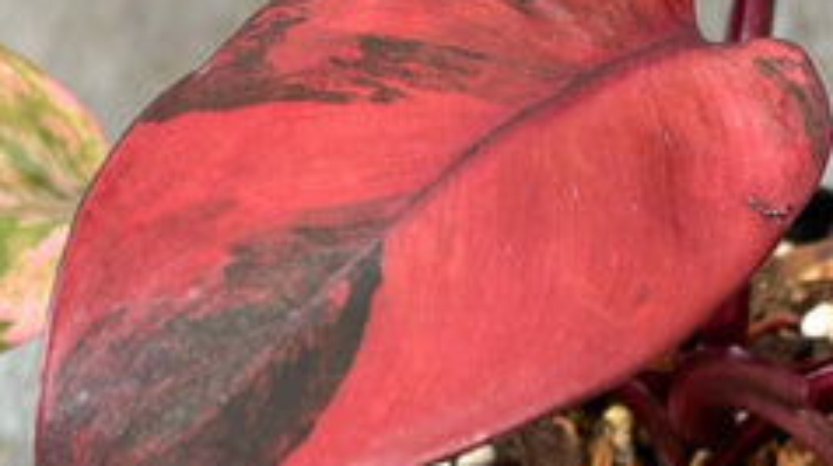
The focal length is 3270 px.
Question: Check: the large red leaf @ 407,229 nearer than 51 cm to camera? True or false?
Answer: True

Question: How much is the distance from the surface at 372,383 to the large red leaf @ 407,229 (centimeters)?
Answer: Around 2.2 cm

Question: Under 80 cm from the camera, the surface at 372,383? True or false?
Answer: True

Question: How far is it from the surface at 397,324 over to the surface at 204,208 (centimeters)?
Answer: Around 2.6 cm

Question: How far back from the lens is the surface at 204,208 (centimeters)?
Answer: Around 36.2 cm

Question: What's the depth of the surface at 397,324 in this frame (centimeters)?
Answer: Around 35.6 cm

